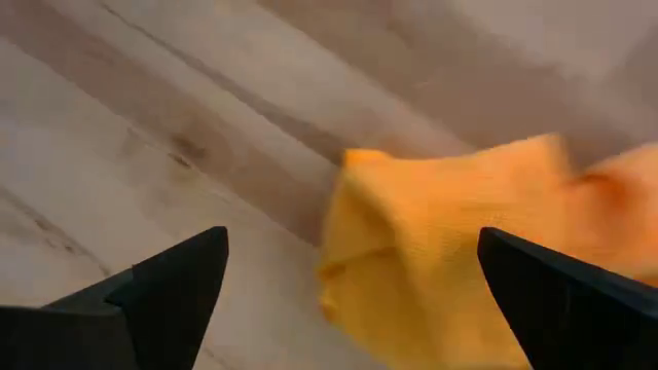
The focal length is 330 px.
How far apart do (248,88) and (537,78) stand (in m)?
0.14

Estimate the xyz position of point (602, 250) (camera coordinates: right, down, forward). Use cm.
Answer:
(10.9, 2.5, 13.1)

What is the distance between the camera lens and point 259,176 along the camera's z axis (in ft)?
0.59

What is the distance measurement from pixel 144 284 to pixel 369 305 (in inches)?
3.71

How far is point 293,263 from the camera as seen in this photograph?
19.0 centimetres

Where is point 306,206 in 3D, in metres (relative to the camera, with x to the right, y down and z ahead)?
(-0.012, 0.011, 0.181)

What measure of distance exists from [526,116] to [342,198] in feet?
0.32

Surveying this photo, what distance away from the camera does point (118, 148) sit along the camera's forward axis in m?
0.19

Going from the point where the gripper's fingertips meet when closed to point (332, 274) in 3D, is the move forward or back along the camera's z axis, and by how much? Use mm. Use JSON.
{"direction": "forward", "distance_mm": 35}

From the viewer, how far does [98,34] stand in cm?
17.3

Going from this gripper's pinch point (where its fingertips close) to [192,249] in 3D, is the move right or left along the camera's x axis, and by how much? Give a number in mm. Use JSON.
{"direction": "left", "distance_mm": 46}

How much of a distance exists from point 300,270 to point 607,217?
145 mm

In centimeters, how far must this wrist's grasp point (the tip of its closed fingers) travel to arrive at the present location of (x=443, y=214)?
4.1

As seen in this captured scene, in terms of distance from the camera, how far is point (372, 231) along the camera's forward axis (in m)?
0.13

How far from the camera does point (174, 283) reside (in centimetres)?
7.5

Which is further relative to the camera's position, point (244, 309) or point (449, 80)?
point (244, 309)

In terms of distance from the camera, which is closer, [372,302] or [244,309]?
[372,302]

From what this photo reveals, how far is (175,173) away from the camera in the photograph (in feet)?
0.61

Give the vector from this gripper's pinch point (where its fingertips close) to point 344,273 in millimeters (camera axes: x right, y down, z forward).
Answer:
(-4, 19, 32)

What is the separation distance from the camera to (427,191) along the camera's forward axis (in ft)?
0.43

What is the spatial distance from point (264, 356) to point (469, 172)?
16.6 centimetres

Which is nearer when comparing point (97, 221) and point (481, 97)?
point (481, 97)

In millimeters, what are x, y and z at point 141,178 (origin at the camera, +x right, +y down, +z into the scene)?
(-107, -5, 189)

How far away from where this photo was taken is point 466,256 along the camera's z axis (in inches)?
5.10

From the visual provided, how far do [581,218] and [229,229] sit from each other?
16.9cm
